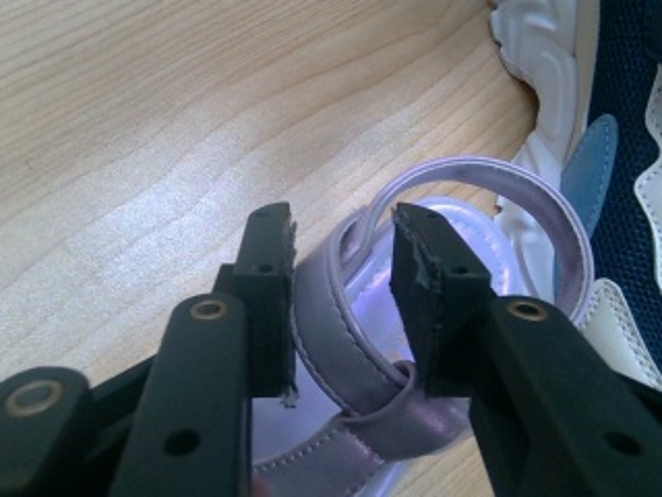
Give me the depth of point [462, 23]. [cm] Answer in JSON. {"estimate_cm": 19.7}
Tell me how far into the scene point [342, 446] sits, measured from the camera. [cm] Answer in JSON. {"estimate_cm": 10.1}
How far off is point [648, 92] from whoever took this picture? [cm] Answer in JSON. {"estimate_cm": 13.1}
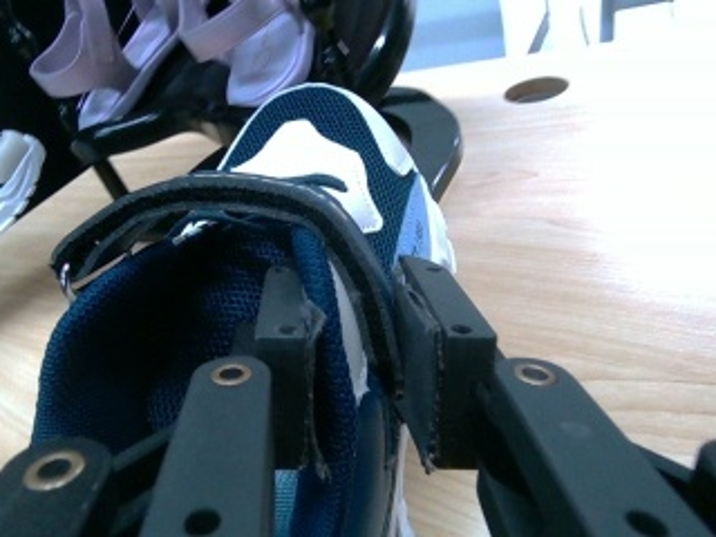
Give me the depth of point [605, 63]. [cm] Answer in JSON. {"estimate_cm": 42.0}
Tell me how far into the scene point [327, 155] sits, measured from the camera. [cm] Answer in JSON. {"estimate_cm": 16.1}
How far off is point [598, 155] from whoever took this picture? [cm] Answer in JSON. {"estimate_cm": 32.5}
